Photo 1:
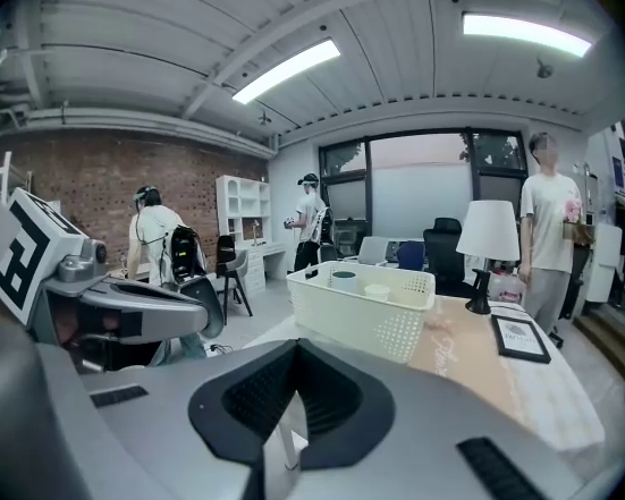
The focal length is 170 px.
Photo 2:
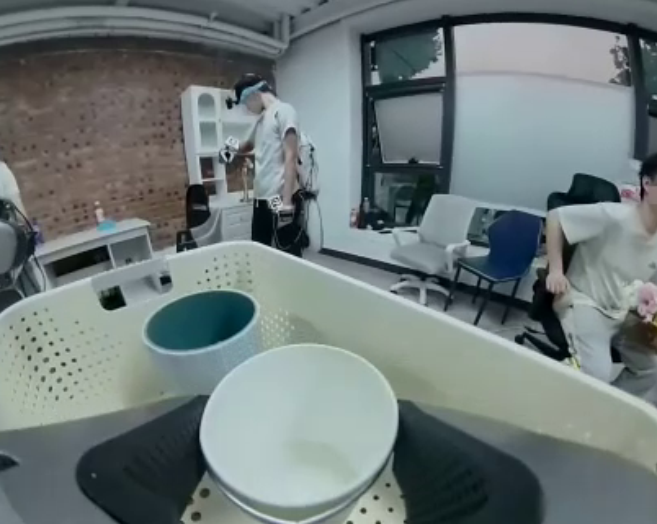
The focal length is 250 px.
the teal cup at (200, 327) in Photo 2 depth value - 0.6 ft
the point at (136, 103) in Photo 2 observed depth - 5.6 ft
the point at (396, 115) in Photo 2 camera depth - 7.9 ft
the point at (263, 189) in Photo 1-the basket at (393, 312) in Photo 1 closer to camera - the basket at (393, 312) in Photo 1
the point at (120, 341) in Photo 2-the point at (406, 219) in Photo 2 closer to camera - the point at (120, 341) in Photo 2
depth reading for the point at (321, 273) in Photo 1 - 2.0 ft
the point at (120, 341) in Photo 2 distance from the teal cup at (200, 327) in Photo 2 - 0.3 ft
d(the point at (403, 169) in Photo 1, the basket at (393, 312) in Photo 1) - 9.6 ft
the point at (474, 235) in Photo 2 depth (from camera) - 7.3 ft
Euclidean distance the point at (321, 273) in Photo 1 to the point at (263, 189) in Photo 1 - 9.8 ft
